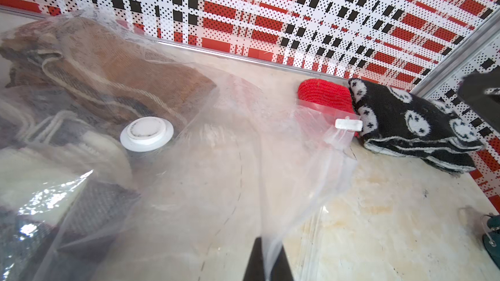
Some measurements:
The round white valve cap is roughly 1.5 inches across.
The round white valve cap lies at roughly 8.7 inches from the camera.
